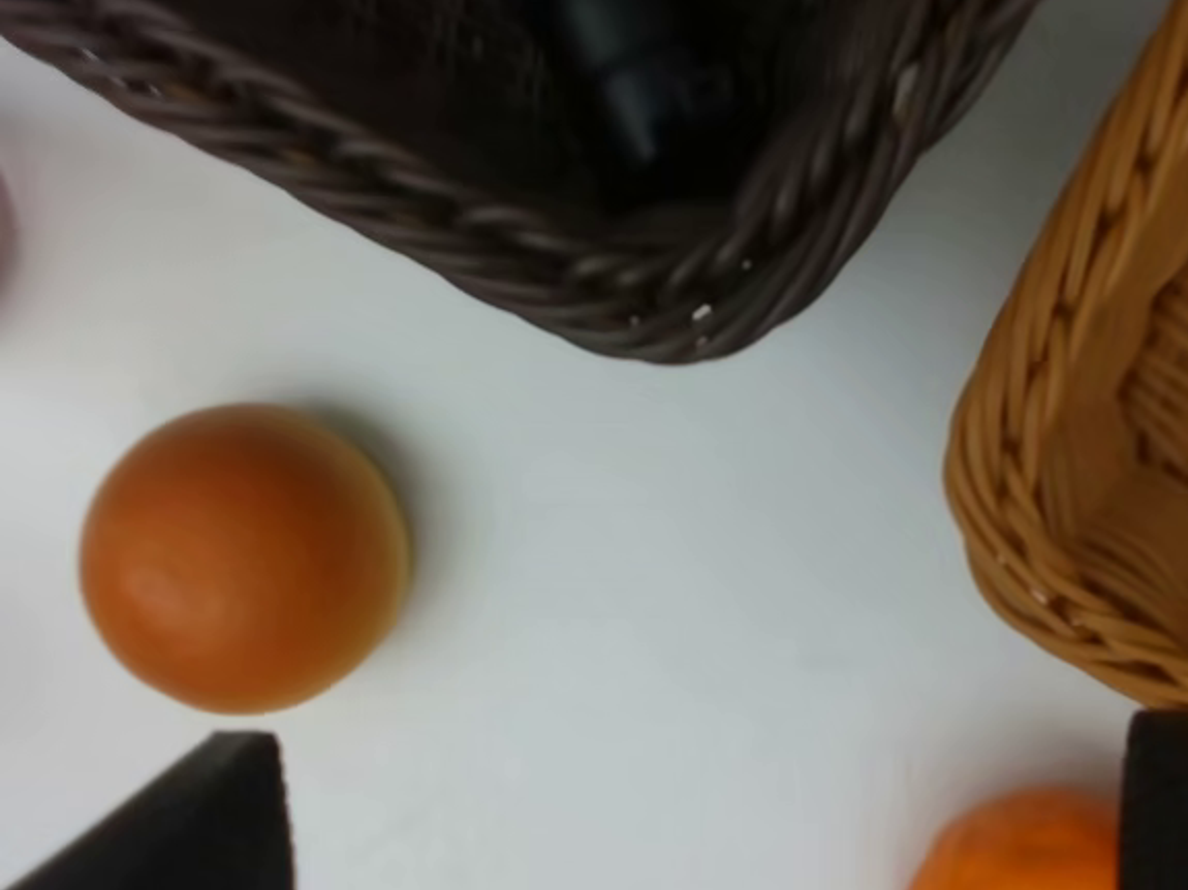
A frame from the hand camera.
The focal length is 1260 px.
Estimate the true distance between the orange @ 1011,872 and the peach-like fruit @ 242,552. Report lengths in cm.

Straight line: 15.8 centimeters.

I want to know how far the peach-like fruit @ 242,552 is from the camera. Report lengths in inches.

I'd say 9.8 inches.

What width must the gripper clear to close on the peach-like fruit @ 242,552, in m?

About 0.064 meters across.

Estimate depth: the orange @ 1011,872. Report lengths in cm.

23.2 centimeters from the camera.

